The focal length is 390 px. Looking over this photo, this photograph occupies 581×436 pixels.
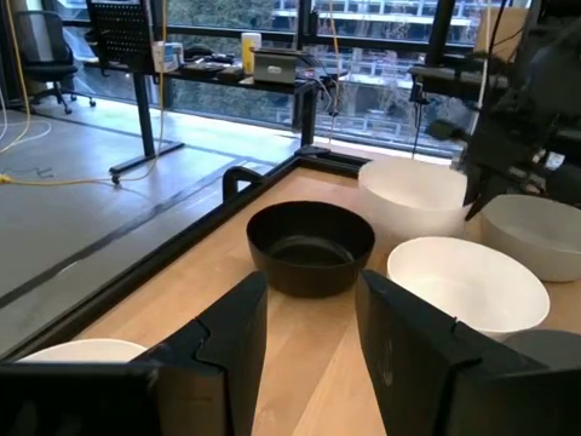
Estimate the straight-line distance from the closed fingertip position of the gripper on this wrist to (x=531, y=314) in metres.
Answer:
0.36

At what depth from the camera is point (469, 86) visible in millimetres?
1082

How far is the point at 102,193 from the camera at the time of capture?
2.60 m

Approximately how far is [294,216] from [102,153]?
315.5cm

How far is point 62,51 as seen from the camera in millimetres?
3964

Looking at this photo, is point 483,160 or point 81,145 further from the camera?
point 81,145

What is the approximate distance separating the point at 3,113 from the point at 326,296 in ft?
15.71

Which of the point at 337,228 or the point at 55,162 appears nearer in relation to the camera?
the point at 337,228

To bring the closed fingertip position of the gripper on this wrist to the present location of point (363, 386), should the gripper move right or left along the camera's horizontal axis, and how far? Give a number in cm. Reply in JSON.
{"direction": "right", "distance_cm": 6.0}

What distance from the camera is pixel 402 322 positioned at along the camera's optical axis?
0.245 ft

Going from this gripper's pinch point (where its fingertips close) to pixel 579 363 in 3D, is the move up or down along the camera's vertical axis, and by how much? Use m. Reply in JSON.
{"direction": "down", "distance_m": 0.104}

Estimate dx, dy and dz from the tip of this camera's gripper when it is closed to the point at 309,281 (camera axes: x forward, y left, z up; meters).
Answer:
(0.321, -0.013, -0.049)

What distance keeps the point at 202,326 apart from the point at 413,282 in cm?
43.3

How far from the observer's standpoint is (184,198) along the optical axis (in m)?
2.62

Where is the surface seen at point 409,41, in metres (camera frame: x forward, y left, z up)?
(2.854, -0.856, 1.271)

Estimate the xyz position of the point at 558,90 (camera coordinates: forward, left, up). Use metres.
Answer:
(0.366, -0.246, 0.117)

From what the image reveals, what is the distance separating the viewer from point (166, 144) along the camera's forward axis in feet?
11.37

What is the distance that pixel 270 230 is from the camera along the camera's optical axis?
0.53 metres

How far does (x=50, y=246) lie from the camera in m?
2.02

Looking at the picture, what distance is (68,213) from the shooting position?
2344 millimetres

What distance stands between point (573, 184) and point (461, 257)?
0.444ft

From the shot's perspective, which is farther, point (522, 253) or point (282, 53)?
point (282, 53)

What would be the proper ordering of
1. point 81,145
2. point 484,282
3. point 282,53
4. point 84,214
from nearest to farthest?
point 484,282, point 282,53, point 84,214, point 81,145

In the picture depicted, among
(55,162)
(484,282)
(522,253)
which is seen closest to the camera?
(484,282)

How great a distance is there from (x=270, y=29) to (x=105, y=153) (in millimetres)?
1692

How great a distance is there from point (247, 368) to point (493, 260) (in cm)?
45.7

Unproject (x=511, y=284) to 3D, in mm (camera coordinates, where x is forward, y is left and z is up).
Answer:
(438, -244, -73)
